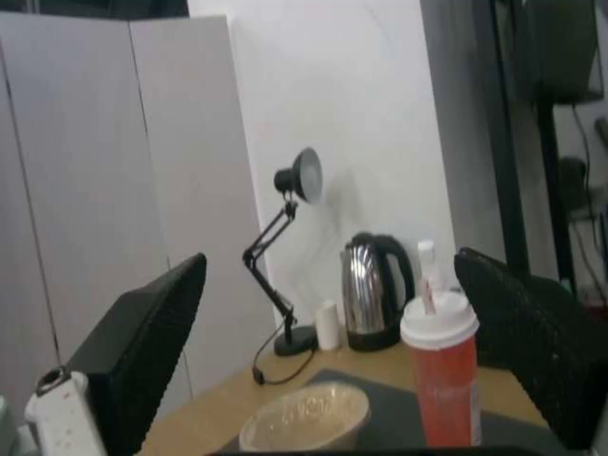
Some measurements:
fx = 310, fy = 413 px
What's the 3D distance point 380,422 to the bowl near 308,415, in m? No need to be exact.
The Euclidean distance from point 380,422 to the bowl near 308,415 measures 0.14 meters.
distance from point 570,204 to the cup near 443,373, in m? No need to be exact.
As the crow flies, point 570,204 to the cup near 443,373 is 1.51 meters.
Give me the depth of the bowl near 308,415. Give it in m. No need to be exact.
From where the picture was taken, the bowl near 308,415 is about 0.54 meters away.
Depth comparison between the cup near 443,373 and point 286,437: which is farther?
Depth comparison of the cup near 443,373 and point 286,437: the farther is point 286,437.
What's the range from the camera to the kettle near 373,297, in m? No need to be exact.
The distance from the camera to the kettle near 373,297 is 0.82 meters.
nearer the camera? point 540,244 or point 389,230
Of point 540,244 and point 389,230, the one in front from the camera's view is point 389,230.
